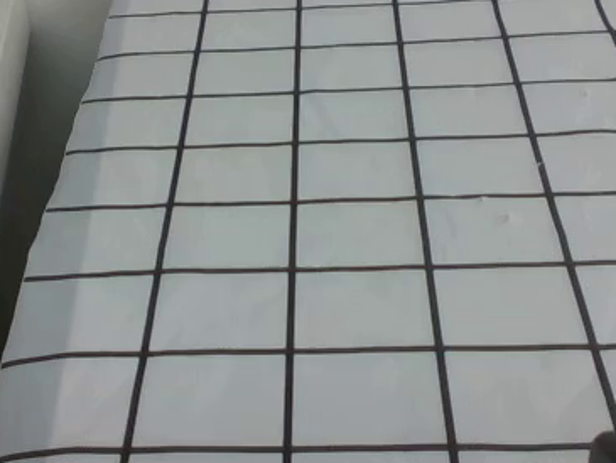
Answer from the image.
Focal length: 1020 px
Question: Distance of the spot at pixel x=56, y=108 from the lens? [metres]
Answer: Maybe 0.618 m.

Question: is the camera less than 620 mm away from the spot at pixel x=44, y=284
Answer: yes

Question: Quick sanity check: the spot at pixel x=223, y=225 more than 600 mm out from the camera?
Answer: no

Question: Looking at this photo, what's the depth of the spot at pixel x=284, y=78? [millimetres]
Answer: Depth: 475 mm.

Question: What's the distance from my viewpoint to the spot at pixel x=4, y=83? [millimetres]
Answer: Approximately 487 mm.

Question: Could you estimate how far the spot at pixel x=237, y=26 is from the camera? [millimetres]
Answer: Maybe 516 mm.

